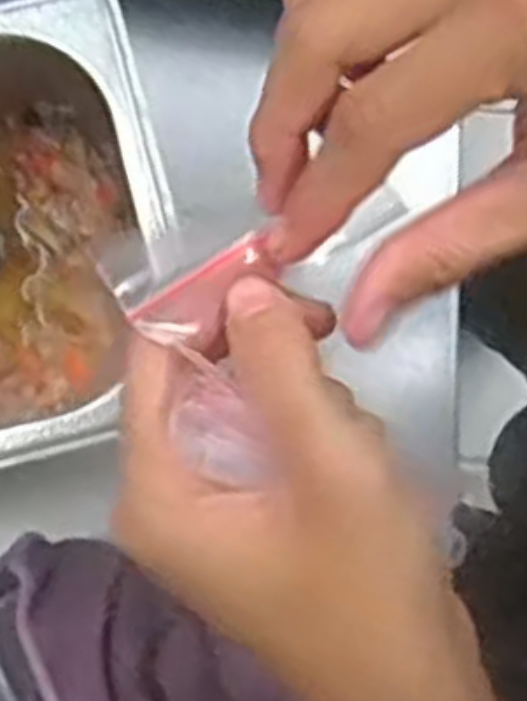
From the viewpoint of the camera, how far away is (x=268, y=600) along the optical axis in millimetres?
270

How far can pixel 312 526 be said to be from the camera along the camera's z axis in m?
0.27

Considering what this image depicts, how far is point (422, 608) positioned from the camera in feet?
0.89

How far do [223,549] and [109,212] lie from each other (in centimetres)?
24.1

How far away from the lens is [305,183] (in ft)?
0.89

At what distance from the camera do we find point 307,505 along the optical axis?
0.879 ft

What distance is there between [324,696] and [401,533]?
3.9 cm

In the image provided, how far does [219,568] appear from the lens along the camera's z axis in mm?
272

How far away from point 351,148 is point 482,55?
0.114 ft

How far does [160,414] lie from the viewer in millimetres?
283

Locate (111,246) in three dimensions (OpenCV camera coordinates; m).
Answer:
(-0.060, -0.041, 0.484)

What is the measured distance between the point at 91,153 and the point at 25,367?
0.09 metres

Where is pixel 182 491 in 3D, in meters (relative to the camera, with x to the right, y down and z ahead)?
(-0.018, 0.031, 0.276)

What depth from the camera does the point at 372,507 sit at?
0.877 feet

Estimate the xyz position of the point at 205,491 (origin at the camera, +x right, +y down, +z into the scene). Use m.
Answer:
(-0.013, 0.031, 0.276)

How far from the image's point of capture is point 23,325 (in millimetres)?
489
